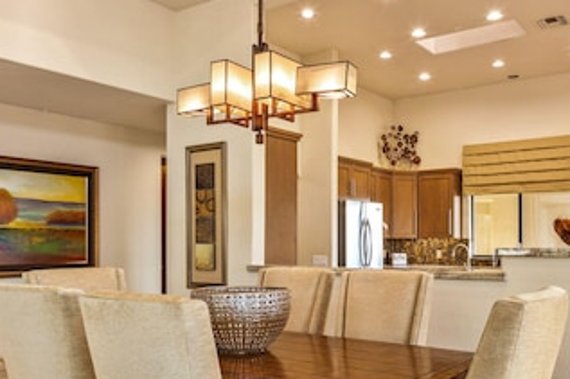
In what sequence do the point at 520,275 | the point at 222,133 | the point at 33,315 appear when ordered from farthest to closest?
the point at 222,133 → the point at 520,275 → the point at 33,315

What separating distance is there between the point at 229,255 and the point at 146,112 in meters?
1.85

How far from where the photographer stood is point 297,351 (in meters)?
2.57

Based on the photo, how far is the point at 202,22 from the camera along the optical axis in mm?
5240

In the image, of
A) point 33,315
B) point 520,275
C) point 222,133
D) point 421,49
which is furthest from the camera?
point 421,49

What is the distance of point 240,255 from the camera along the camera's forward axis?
4.81m

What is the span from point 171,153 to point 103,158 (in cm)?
141

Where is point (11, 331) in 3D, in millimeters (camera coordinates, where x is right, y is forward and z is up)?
(-1048, 2320, -553)

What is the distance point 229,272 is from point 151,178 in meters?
2.47

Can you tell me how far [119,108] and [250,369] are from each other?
13.2 feet

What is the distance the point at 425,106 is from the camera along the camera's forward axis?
26.2 ft

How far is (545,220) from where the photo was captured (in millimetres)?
6885

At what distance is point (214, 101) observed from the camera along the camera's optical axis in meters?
3.01

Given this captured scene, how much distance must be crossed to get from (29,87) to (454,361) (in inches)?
164

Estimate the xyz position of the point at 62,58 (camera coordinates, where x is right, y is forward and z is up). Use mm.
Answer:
(-1667, 4641, 980)

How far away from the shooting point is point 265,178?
16.6 feet

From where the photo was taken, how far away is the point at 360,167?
23.1 ft

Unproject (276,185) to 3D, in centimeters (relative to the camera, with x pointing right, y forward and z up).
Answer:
(-7, 522, 2)

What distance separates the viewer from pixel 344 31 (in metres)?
5.72

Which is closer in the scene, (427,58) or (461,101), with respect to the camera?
(427,58)

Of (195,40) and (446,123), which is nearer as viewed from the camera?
(195,40)

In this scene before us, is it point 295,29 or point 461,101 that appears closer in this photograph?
point 295,29

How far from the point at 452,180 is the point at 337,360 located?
5600mm
